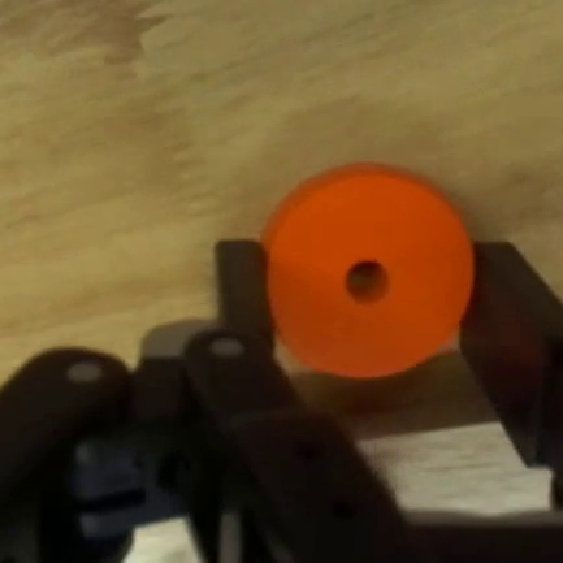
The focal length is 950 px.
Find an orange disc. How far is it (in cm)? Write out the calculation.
Location: (363, 237)
Opposite edges: (356, 164), (383, 375)
Span in the image = sqrt((383 - 356)^2 + (375 - 164)^2) = 213 px
Actual span: about 3.8 cm
Depth = focal length * actual span / span in the image = 950 * 3.8 / 213 = 16.9 cm
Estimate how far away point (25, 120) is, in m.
0.17
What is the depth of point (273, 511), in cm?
8.8
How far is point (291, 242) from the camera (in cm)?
16.5
